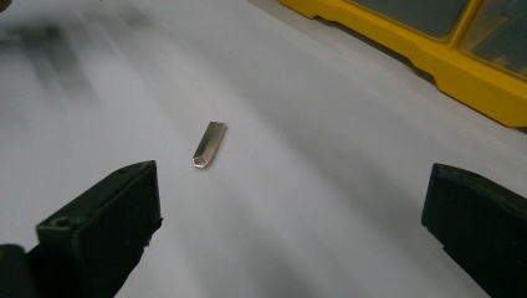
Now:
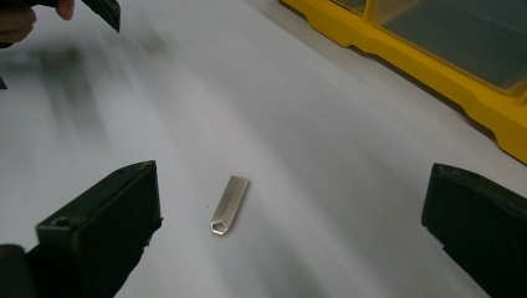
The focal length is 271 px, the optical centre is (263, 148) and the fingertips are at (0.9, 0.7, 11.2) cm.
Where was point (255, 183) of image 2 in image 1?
[232, 127]
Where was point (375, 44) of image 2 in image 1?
[336, 11]
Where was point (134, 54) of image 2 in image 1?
[115, 28]
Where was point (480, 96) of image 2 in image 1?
[421, 46]
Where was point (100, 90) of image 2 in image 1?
[85, 59]
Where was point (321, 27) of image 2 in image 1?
[288, 2]
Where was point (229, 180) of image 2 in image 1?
[208, 126]
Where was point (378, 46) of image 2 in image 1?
[338, 13]
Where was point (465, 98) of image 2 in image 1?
[410, 50]
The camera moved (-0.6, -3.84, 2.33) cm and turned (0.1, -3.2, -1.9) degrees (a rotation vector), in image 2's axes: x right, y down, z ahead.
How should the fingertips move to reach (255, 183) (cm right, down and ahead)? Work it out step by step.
Match in image 1: (232, 127)
Lens distortion: small
Without the rotation = (232, 127) rotated by (-0.1, 3.2, 1.9) degrees = (248, 127)
Parallax in y = 127 − 183 = -56 px
Pixels from centre = 127 − 148 = -21 px
Depth = (focal length × move down − pixels from centre × move ahead) ÷ parallax = (271 × (-3.84) − (-21) × 2.33) ÷ (-56) = (-1040.64 − (-48.93)) ÷ (-56) = -991.71 ÷ (-56) = 17.7 cm
Right of the camera = (x − centre x) × depth ÷ focal length = (255 − 263) × 17.7 ÷ 271 = -0.5 cm
Down from the camera = (y − centre y) × depth ÷ focal length = (183 − 148) × 17.7 ÷ 271 = 2.3 cm
From the fingertips = (right, down, depth) − fingertips = (-0.5, 2.3, 17.7) − (0.9, 0.7, 11.2) = (-1.4, 1.6, 6.5) cm
Between the fingers? no
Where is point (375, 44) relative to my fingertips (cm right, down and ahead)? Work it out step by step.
Match in image 1: (336, 11)
Lens distortion: small
Without the rotation = (336, 11) rotated by (-0.1, 3.2, 1.9) degrees = (357, 12)
Parallax in y = 12 − 44 = -32 px
Pixels from centre = 12 − 148 = -136 px
Depth = (focal length × move down − pixels from centre × move ahead) ÷ parallax = (271 × (-3.84) − (-136) × 2.33) ÷ (-32) = (-1040.64 − (-316.88)) ÷ (-32) = -723.76 ÷ (-32) = 22.6 cm
Right of the camera ≈ 9.5 cm
Down from the camera ≈ -8.8 cm
From the fingertips = (right, down, depth) − fingertips = (9.5, -8.8, 22.6) − (0.9, 0.7, 11.2) = (8.6, -9.5, 11.4) cm
Between the fingers? no
